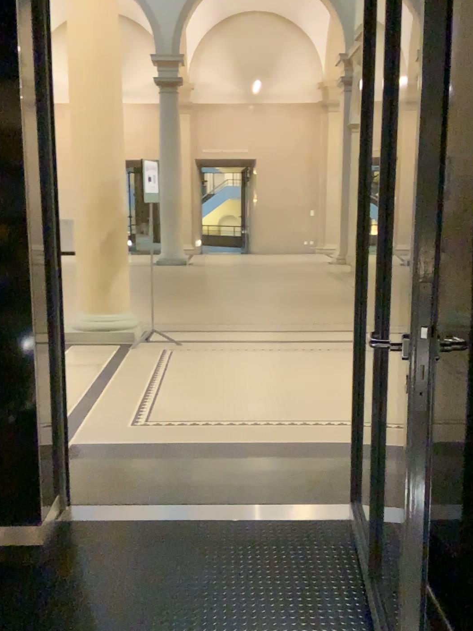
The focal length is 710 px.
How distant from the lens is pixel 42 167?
10.1ft

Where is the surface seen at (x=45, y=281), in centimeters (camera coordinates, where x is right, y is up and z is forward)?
(-84, 15, 315)

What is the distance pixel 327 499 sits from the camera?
11.1ft

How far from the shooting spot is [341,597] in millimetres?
2602

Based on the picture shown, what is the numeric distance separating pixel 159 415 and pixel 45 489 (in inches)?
65.4

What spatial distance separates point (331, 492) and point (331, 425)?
94 centimetres

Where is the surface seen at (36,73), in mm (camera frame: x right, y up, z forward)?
(-836, 1008, 2971)

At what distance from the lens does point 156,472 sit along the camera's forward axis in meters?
3.74

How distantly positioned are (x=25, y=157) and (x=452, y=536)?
2.27 meters

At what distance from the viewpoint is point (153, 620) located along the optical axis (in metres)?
2.48

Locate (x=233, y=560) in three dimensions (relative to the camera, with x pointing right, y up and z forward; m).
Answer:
(-0.01, -0.98, 2.85)

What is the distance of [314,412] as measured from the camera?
4601 millimetres

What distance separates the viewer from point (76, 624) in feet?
8.08

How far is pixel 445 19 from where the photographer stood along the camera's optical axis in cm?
207

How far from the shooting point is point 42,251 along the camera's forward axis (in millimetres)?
3118

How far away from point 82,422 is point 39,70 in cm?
225
